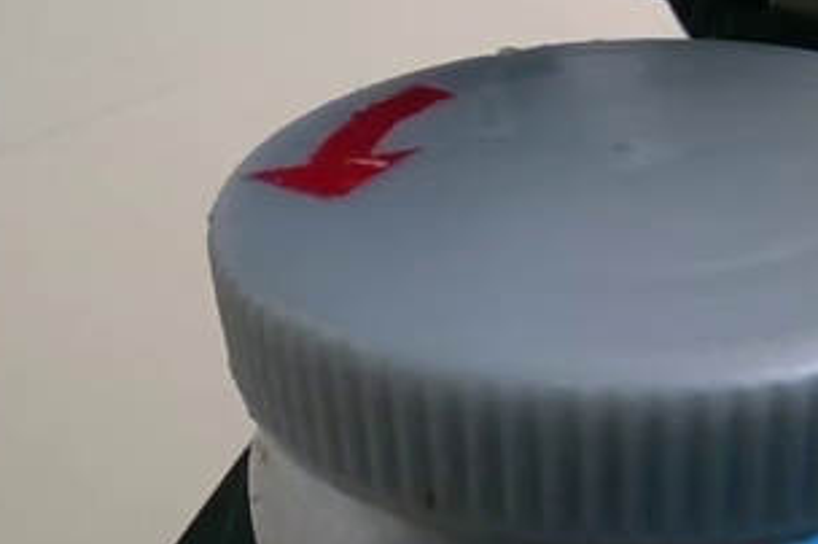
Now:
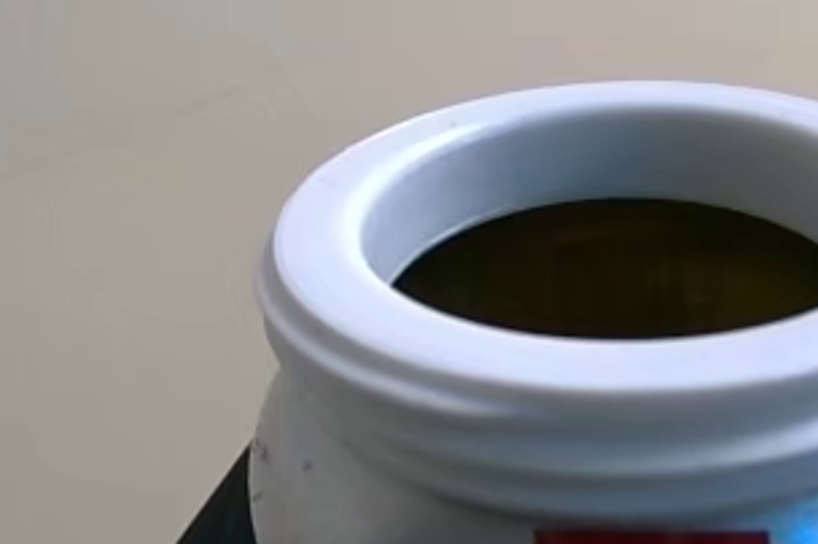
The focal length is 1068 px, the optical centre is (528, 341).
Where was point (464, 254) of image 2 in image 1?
moved
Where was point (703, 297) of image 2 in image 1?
moved
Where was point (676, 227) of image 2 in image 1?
moved
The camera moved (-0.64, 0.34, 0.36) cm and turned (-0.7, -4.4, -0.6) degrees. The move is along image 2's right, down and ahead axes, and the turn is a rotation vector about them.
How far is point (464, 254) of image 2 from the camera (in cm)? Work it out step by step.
Same point in image 1: it moved, so can't triangulate
Depth by eye: about 10.1 cm
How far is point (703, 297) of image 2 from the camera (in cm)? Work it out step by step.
Same point in image 1: it moved, so can't triangulate
Depth by eye: about 10.4 cm
